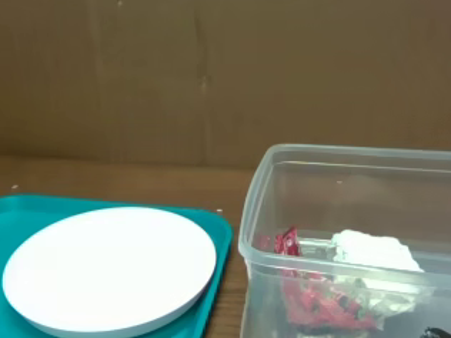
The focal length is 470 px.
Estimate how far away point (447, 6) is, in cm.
49.0
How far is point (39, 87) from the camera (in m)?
0.67
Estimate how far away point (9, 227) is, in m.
0.51
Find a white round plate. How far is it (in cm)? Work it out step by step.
Pixel: (110, 271)
Edges: (7, 300), (212, 249)
Span in the image = √((212 − 7)² + (300 − 249)²) = 211 px
Actual span ≈ 17.7 cm
Depth = focal length × actual span / span in the image = 470 × 17.7 / 211 = 39.4 cm
